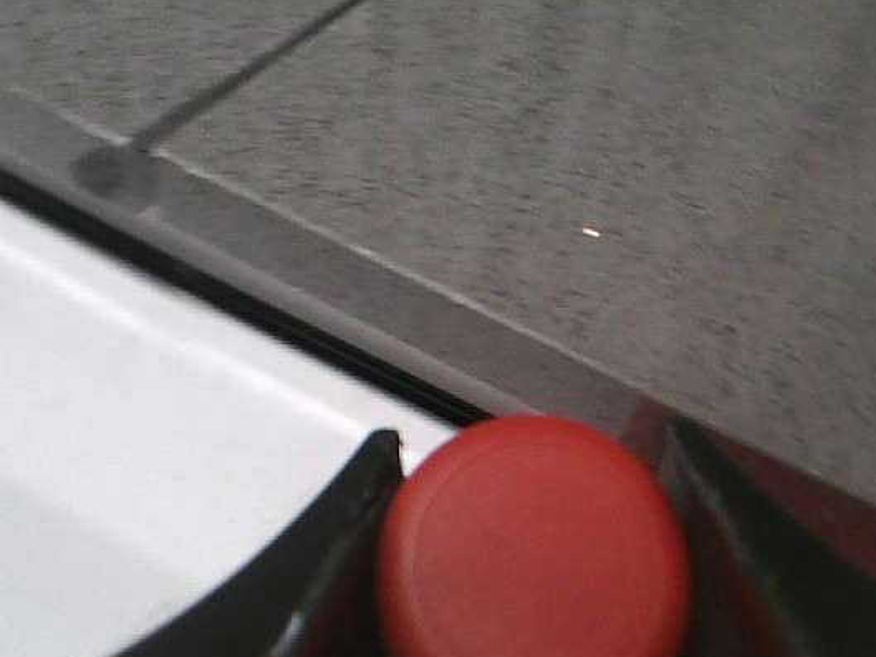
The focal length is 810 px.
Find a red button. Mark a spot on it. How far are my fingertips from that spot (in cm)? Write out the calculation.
Where the fingertips would meet: at (545, 489), depth: about 11.7 cm
Red button: at (534, 551), depth: about 8.9 cm
Ahead = object depth - fingertip depth = 8.9 - 11.7 = -2.8 cm
Right of the fingertips: about -0.2 cm
Down from the fingertips: about -0.1 cm
Total distance = sqrt(ahead^2 + right^2 + down^2) = sqrt((-2.8)^2 + (-0.2)^2 + (-0.1)^2) = 2.8 cm
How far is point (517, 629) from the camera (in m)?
0.084
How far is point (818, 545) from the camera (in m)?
0.082
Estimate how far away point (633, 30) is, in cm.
44.6
